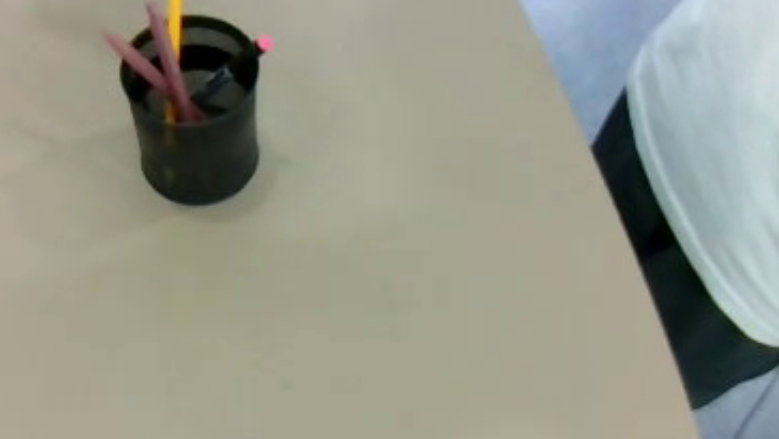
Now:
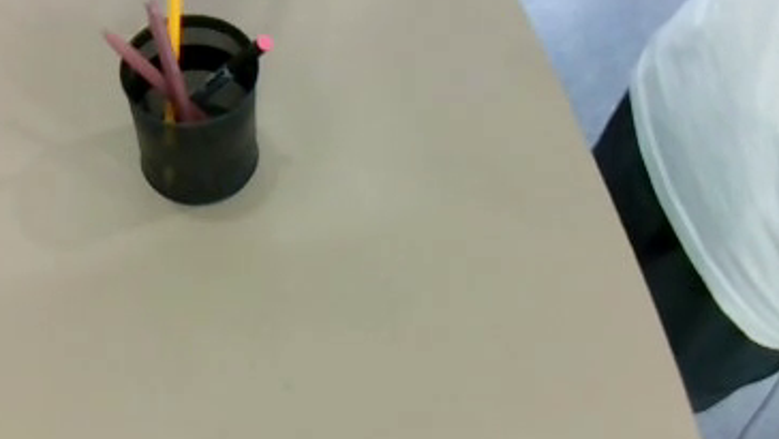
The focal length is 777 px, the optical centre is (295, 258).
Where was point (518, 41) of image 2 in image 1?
[518, 41]
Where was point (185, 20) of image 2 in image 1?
[185, 20]
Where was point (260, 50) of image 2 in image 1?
[260, 50]
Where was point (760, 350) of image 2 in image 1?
[757, 347]
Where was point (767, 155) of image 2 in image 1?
[766, 155]
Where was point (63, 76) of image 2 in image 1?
[63, 76]
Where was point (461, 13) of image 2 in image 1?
[460, 13]
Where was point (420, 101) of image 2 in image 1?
[420, 101]
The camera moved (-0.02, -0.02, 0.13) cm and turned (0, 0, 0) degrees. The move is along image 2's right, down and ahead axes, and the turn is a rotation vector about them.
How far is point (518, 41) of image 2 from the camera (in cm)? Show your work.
Match in image 1: (518, 41)
Lens distortion: too large to triangulate
Depth by eye ≈ 59.2 cm
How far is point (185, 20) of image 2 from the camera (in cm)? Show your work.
Match in image 1: (185, 20)
Lens distortion: too large to triangulate
Depth by eye ≈ 46.2 cm
